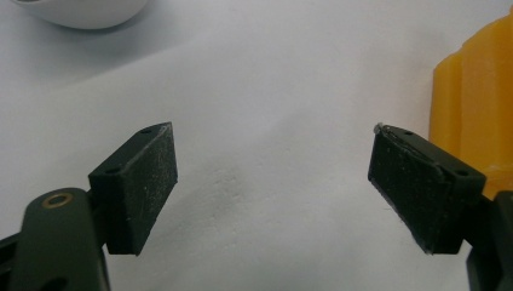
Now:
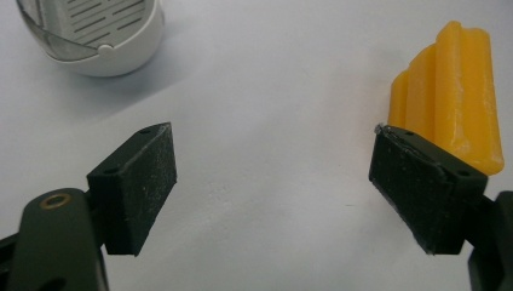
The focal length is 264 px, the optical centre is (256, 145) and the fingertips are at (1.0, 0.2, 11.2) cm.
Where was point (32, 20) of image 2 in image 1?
out of view
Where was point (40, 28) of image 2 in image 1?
out of view
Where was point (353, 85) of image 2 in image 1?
[391, 67]
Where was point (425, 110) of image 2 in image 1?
[498, 96]
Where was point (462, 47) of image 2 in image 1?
out of view
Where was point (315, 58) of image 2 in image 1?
[346, 32]
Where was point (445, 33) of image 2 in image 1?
out of view
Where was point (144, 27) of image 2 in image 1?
out of view
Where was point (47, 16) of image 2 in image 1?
out of view
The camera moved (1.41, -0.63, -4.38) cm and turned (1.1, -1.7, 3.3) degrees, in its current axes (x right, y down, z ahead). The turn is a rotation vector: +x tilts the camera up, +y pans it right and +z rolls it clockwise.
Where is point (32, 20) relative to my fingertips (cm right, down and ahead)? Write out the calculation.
Match in image 1: out of view, so can't triangulate
Estimated depth ≈ 17.2 cm
Right of the camera ≈ -14.8 cm
Down from the camera ≈ -8.3 cm
Offset = (right, down, depth) - fingertips = (-14.8, -8.3, 17.2) - (1.0, 0.2, 11.2) = (-15.8, -8.5, 6.0) cm
Between the fingers? no
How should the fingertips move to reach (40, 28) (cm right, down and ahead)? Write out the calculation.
Match in image 1: out of view, so can't triangulate
Estimated depth ≈ 17.5 cm
Right of the camera ≈ -14.5 cm
Down from the camera ≈ -7.9 cm
Offset = (right, down, depth) - fingertips = (-14.5, -7.9, 17.5) - (1.0, 0.2, 11.2) = (-15.5, -8.1, 6.3) cm
Between the fingers? no
